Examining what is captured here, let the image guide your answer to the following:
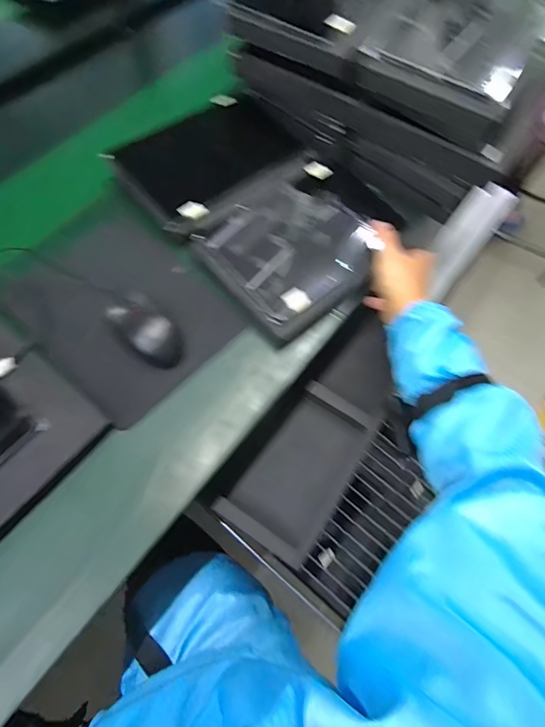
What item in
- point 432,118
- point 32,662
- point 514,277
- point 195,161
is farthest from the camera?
point 514,277

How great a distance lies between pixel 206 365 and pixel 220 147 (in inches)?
15.35

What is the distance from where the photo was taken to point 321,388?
58.8cm

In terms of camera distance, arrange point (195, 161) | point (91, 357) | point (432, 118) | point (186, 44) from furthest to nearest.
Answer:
point (186, 44)
point (195, 161)
point (432, 118)
point (91, 357)

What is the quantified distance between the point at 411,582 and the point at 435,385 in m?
0.201

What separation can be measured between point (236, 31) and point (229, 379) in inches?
19.43

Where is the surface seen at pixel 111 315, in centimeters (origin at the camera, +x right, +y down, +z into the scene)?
(-20.3, -6.1, 50.5)

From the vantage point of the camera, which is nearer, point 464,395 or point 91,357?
point 464,395

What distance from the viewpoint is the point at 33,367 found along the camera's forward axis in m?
0.450

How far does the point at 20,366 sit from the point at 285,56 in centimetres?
53.7

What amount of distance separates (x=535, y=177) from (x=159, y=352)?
167.5 centimetres

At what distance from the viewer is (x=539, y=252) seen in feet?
4.724

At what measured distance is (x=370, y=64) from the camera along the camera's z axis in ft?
1.703

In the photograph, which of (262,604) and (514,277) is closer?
(262,604)

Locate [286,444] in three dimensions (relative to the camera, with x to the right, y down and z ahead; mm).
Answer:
(20, 113, 565)

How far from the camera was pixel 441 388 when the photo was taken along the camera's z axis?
407 mm

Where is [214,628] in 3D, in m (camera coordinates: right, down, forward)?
(-0.078, 0.354, 0.537)

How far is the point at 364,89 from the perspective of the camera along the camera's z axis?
54.0 centimetres

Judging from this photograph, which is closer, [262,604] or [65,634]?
[65,634]

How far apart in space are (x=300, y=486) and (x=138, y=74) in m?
0.888

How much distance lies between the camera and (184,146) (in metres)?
0.627

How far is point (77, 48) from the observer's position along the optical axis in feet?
2.408

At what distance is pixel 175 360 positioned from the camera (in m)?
0.497
